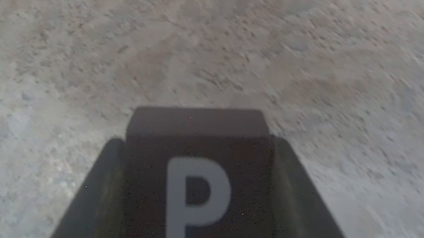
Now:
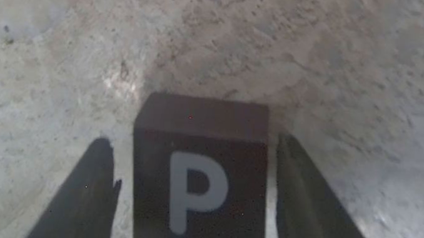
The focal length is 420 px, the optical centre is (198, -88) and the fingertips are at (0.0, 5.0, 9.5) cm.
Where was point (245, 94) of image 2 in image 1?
[133, 48]
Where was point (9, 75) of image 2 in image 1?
out of view
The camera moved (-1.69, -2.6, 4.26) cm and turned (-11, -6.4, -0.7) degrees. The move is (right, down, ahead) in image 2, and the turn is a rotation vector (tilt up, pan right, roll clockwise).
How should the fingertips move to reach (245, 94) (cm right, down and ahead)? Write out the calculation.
Same point in image 1: (133, 48)
Lens distortion: small
Corrected for the turn = (133, 48) rotated by (11, 6.4, 0.7) degrees = (181, -38)
Parallax in y = -38 − 94 = -132 px
Pixels from centre = -38 − (-88) = 50 px
Depth = (focal length × move down − pixels from centre × move ahead) / parallax = (420 × (-2.6) − 50 × 4.26) / (-132) = (-1092 − 213) / (-132) = -1305 / (-132) = 9.9 cm
Right of the camera ≈ 1.1 cm
Down from the camera ≈ 4.0 cm
Offset = (right, down, depth) − fingertips = (1.1, 4.0, 9.9) − (0.0, 5.0, 9.5) = (1.1, -1.0, 0.4) cm
Between the fingers? maybe
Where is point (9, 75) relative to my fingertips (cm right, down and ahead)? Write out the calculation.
Same point in image 1: out of view, so can't triangulate
Depth ≈ 11.2 cm
Right of the camera ≈ -5.0 cm
Down from the camera ≈ 4.1 cm
Offset = (right, down, depth) − fingertips = (-5.0, 4.1, 11.2) − (0.0, 5.0, 9.5) = (-5.0, -0.9, 1.7) cm
Between the fingers? no
